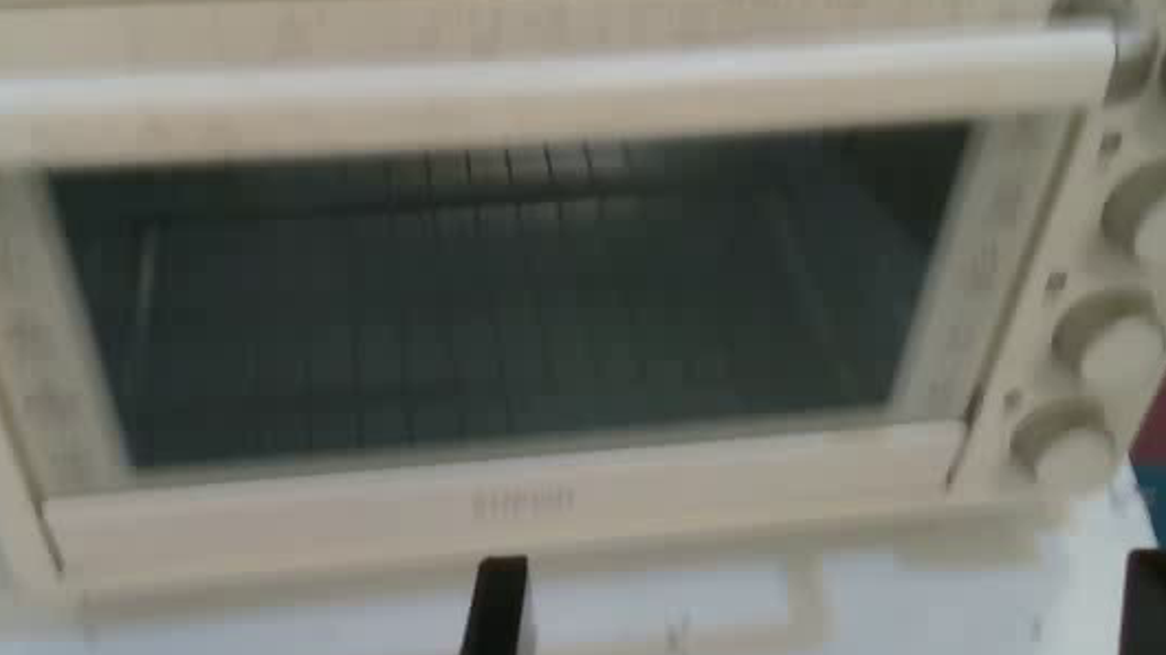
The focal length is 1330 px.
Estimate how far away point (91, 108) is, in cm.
36.1
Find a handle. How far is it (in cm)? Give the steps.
Location: (513, 86)
Endpoints: (521, 60), (525, 144)
Size in the image = sqrt((525 - 521)^2 + (144 - 60)^2) = 84 px
Physical size ≈ 2.4 cm
Depth = focal length * physical size / size in the image = 1330 * 2.4 / 84 = 38.0 cm
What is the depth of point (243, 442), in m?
0.552
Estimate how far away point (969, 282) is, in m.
0.534
